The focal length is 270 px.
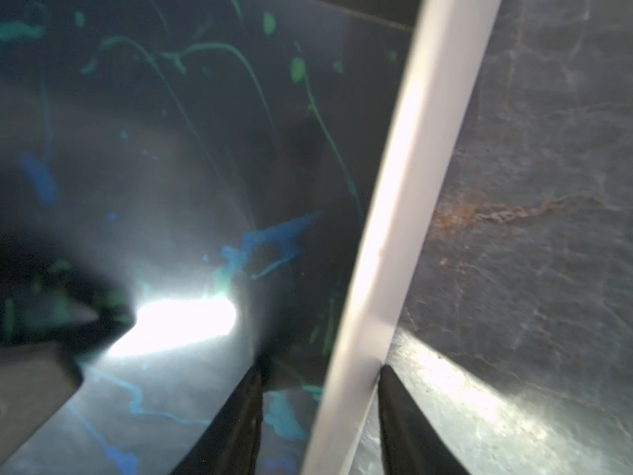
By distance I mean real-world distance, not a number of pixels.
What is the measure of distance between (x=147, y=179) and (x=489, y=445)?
145mm

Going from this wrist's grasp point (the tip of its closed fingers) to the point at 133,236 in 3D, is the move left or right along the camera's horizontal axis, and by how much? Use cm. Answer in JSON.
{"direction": "left", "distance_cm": 5.8}

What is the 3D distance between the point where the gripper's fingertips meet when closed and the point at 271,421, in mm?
36

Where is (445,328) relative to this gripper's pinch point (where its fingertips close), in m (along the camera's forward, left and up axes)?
(0.005, -0.048, 0.016)

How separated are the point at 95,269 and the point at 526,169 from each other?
0.138 m

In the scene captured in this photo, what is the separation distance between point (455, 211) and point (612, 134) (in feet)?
0.137

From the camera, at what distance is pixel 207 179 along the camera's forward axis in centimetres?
7.8

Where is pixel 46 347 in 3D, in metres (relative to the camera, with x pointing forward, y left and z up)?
(0.070, 0.070, -0.027)

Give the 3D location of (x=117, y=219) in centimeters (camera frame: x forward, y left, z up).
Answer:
(8.2, 6.1, 0.5)

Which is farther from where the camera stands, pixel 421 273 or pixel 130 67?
pixel 421 273

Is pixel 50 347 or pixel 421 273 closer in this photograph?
pixel 50 347

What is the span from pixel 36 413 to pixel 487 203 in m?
0.138

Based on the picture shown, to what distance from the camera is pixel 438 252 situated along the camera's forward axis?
9.8 centimetres

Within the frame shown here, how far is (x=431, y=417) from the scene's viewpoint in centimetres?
11.0

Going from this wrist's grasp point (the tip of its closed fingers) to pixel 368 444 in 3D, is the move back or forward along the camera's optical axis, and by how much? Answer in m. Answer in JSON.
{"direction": "forward", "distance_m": 0.031}

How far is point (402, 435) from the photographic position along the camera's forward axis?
0.072 meters

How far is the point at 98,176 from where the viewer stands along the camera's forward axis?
3.12 inches

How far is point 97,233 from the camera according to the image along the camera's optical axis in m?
0.083

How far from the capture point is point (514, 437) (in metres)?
0.095

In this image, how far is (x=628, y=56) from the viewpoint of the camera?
0.217 feet

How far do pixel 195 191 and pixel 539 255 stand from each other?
0.107 meters

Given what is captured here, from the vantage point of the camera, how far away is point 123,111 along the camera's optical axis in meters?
0.075

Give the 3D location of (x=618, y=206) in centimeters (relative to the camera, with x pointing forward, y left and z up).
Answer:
(7.1, -8.2, 0.8)
